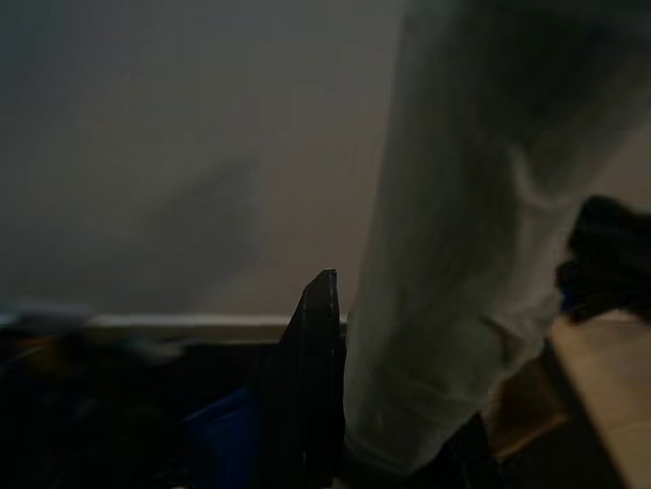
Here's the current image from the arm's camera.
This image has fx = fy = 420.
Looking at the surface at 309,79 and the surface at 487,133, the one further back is the surface at 309,79.
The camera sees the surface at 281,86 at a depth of thirty-five centimetres.
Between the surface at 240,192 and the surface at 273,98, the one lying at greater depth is the surface at 240,192.
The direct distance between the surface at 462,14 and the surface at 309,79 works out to thirty-four centimetres.
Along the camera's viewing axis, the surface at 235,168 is forty-two centimetres out.
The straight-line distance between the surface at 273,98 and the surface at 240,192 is twelve centimetres.
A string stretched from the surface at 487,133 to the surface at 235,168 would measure forty centimetres.
